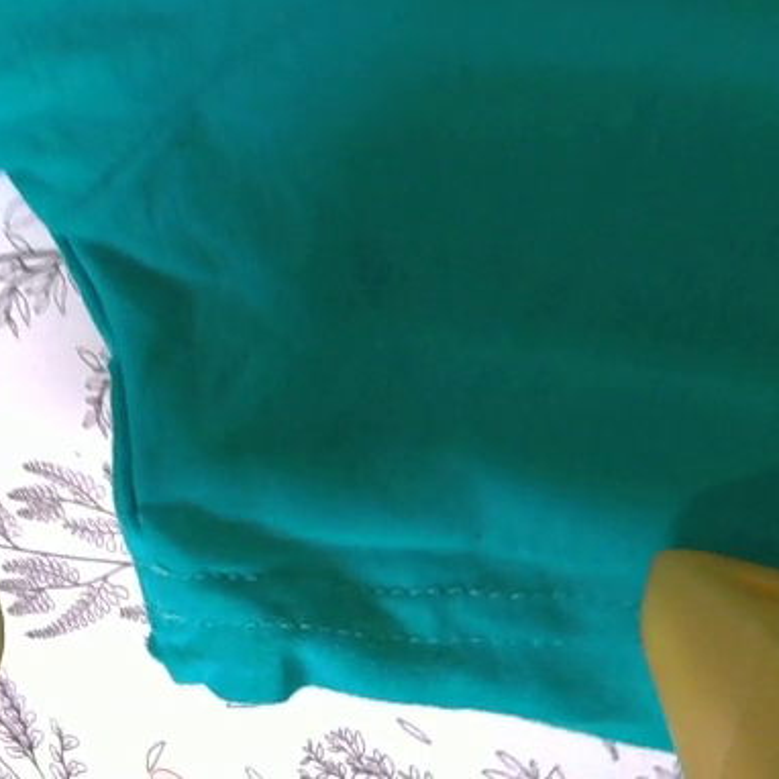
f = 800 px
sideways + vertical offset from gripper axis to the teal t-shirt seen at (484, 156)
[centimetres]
Right by 2.0 cm, up by 4.5 cm.
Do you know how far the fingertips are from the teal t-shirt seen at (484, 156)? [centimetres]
Approximately 5.6 cm.
